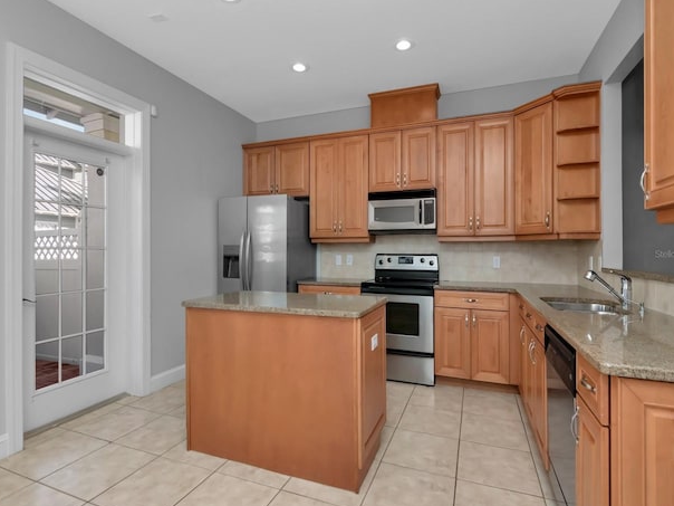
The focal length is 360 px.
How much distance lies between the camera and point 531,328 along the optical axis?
230cm

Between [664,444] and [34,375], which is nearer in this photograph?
[664,444]

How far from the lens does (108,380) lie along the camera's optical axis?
2.93 meters

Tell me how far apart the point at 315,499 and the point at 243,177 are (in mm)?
3489

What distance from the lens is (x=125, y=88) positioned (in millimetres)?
2878

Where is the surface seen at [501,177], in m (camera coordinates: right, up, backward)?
(1.53, 0.71, -3.28)

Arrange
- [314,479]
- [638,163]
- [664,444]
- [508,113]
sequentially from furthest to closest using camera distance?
[508,113]
[638,163]
[314,479]
[664,444]

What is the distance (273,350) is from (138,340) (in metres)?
1.71

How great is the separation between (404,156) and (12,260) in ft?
10.4

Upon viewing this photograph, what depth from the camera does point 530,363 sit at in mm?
2309

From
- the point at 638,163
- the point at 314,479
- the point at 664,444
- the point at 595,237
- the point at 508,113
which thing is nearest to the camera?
the point at 664,444

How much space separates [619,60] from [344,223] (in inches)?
100

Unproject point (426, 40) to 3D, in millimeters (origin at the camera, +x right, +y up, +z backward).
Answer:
(704, 1659, -2775)

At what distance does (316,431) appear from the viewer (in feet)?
6.18

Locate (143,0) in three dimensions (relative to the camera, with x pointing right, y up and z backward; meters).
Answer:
(-1.27, 1.66, -2.35)

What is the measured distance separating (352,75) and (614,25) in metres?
1.99

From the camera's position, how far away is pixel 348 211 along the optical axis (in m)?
3.85

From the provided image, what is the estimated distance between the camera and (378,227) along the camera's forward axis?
367 centimetres

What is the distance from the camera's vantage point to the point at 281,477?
193 cm

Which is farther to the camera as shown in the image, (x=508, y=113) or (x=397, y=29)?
(x=508, y=113)

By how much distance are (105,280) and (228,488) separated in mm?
1980

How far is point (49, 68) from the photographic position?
7.74 feet

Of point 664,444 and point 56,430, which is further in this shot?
point 56,430
